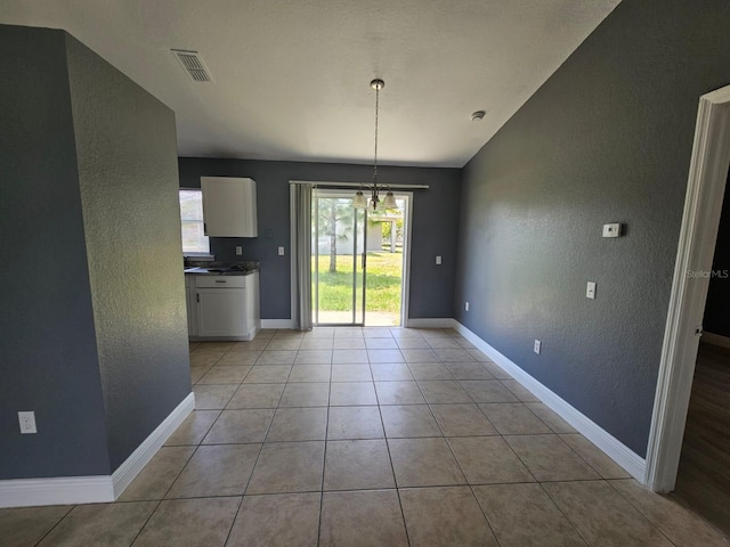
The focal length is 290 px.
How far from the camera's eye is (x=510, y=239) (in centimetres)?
306

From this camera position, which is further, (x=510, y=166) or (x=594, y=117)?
(x=510, y=166)

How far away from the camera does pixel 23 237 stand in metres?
1.32

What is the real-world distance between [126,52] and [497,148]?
3.49 meters

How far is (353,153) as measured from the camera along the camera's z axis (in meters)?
3.87

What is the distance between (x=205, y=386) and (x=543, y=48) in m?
4.00

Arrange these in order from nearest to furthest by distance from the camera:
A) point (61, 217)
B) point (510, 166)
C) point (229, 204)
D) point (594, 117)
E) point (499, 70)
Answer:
1. point (61, 217)
2. point (594, 117)
3. point (499, 70)
4. point (510, 166)
5. point (229, 204)

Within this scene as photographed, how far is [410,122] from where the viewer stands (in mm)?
3150

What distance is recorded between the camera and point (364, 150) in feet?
12.5

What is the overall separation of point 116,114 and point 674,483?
3707mm

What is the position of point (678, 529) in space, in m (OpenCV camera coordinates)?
(1.52, 1.24, 1.40)

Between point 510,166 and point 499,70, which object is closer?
point 499,70

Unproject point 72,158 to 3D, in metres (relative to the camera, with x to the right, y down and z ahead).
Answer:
(-1.32, -0.52, 1.30)

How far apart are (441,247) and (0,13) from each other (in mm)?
4495

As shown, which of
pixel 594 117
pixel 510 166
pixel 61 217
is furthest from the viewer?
pixel 510 166

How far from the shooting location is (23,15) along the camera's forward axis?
5.58ft

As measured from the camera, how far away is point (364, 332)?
4348 millimetres

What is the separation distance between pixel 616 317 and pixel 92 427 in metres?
3.07

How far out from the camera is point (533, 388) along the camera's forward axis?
8.69 ft

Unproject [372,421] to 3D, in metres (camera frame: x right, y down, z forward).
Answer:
(0.06, 1.13, 2.20)

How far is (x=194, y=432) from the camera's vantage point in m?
2.06

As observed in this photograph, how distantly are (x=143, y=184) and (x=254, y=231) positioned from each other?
234 cm

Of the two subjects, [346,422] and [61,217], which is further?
[346,422]
